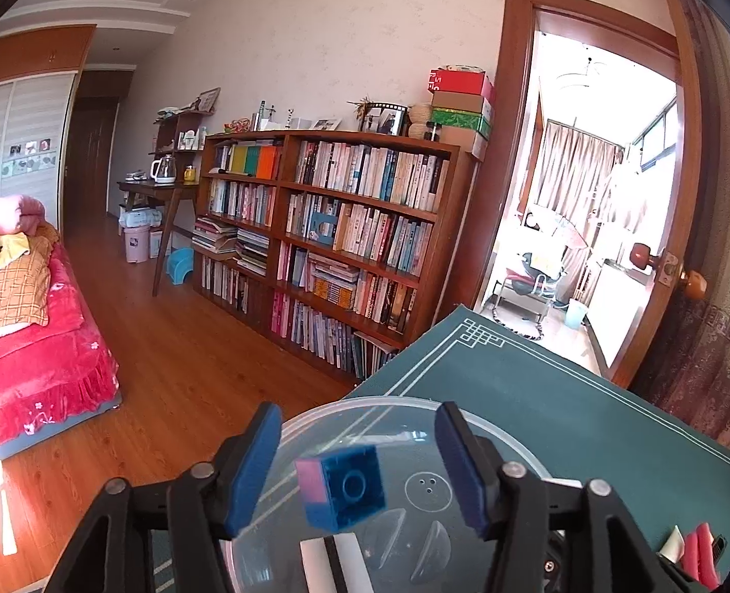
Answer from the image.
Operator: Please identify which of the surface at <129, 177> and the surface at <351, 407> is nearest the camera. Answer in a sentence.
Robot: Comparing how far the surface at <129, 177> and the surface at <351, 407> are from the camera, the nearer is the surface at <351, 407>.
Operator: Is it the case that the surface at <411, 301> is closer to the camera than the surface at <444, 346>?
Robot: No.
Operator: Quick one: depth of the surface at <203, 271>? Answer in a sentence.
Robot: From where the picture was taken, the surface at <203, 271> is about 1.93 m away.
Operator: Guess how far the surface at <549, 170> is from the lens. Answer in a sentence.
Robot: The z-distance from the camera to the surface at <549, 170> is 3.65 m.
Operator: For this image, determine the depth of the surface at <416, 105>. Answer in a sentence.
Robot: Seen from the camera, the surface at <416, 105> lies at a depth of 1.08 m.
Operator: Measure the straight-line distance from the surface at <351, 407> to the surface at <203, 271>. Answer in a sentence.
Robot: The real-world distance between the surface at <351, 407> and the surface at <203, 271> is approximately 2.04 m.
